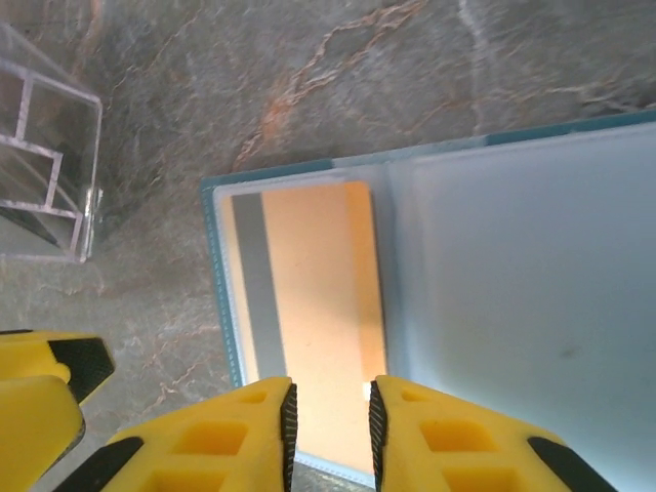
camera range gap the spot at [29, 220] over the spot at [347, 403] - 8.0 cm
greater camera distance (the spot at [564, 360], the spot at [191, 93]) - The spot at [191, 93]
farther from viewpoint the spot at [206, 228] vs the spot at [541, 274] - The spot at [206, 228]
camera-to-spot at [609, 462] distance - 8.7 cm
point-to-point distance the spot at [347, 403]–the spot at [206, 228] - 8.4 cm
